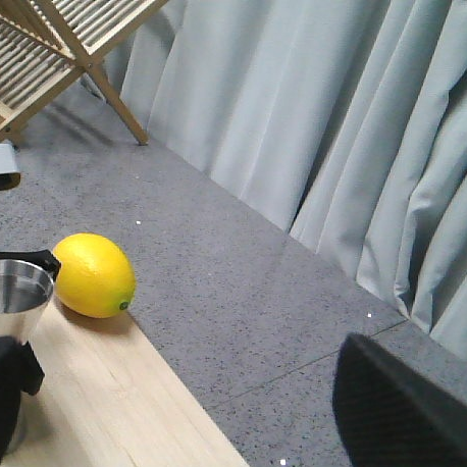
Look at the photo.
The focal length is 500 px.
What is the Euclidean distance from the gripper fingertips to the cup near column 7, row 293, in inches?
roughly 6.6 inches

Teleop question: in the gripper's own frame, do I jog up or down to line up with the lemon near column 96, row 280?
down

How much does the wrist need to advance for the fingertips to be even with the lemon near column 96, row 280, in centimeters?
roughly 26.1 centimeters

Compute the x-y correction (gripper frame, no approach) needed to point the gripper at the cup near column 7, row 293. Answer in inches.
left by 3.6 inches, down by 1.9 inches

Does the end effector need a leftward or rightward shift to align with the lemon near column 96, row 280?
left

